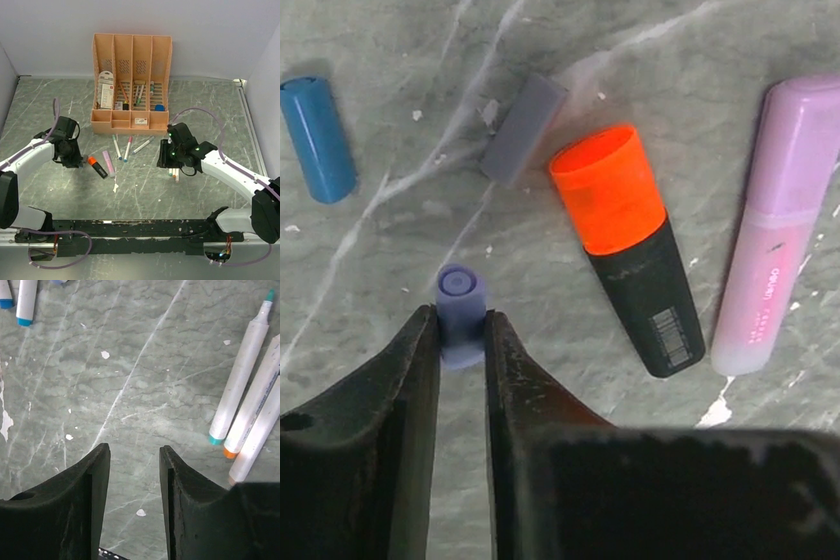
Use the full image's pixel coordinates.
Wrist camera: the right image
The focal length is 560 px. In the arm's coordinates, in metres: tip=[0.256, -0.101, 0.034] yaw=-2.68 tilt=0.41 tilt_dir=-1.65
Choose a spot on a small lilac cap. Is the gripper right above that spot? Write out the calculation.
Small lilac cap: at (459, 290)
Spot straight below the gripper: (447, 259)
Error right in the image ≈ -0.002 m
Error up in the image ≈ 0.016 m (measured parallel to the ground, though from here the point appears below the landing spot)
Image right, in the arm's axes = (cos(yaw), sin(yaw)) = (cos(-2.68), sin(-2.68)) = (-0.895, -0.445)
Image up, in the arm's axes = (-sin(yaw), cos(yaw)) = (0.445, -0.895)
Move = error right × image right + error up × image up = -0.002 × (-0.895, -0.445) + 0.016 × (0.445, -0.895) = (0.009, -0.013) m
Target = tip + move = (0.256, -0.101) + (0.009, -0.013) = (0.265, -0.114) m
Distance to move = √(0.009² + (-0.013)²) = 0.016 m
Lined up (within 0.02 m)? 0.016 < 0.02, so yes
